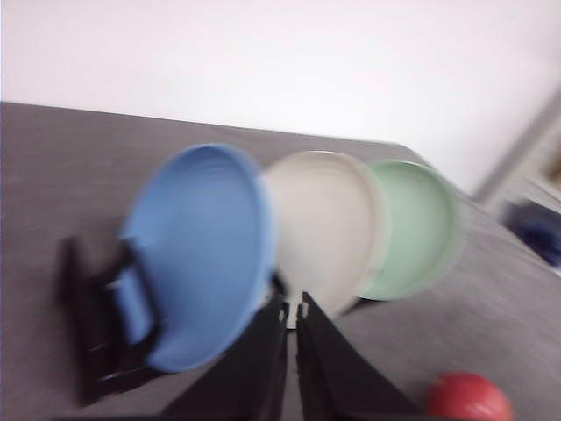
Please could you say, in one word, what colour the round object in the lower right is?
Red
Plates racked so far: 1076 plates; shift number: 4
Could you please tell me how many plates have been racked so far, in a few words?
1076 plates
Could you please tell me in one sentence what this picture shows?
Three plates in blue, cream and pale green stand upright in a black rack on a grey surface, with a shiny red round object nearby.
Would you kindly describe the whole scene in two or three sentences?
A black rack on a grey surface holds a blue, a cream and a pale green plate standing on edge. A shiny red round object sits at the lower right, and a dark object is partly visible at the right edge. The dark fingers of a gripper reach in from the bottom, and the background is plain and pale.
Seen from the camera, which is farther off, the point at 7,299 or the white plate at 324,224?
Measured from the camera, the farther of the point at 7,299 and the white plate at 324,224 is the white plate at 324,224.
